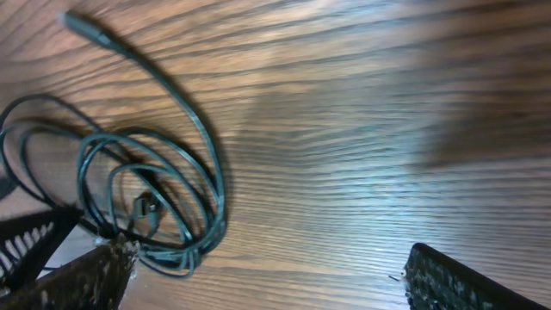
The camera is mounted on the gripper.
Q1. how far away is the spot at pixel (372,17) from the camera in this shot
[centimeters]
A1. 9.1 cm

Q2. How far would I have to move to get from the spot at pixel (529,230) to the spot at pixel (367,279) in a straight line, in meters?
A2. 0.079 m

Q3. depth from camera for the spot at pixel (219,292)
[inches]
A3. 9.6 in

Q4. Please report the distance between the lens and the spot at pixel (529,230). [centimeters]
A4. 10.4 cm

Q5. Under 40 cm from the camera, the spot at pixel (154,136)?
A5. yes

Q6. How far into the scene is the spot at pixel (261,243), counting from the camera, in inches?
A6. 7.1 in

